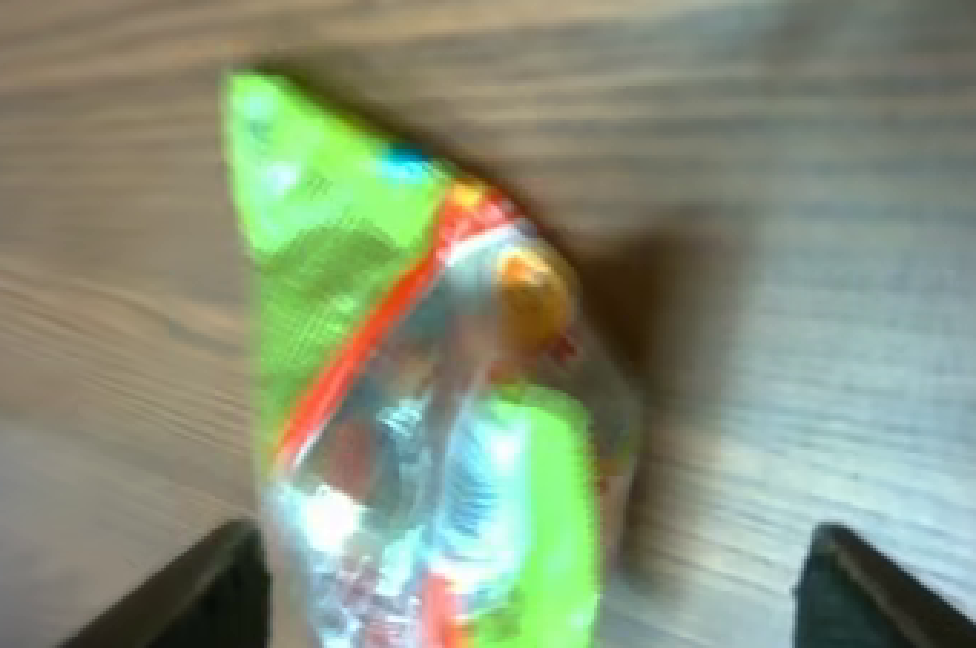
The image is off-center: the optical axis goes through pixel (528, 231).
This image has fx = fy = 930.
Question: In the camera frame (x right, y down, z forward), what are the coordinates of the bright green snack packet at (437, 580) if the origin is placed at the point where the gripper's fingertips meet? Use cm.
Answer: -1.8, 3.5, 8.9

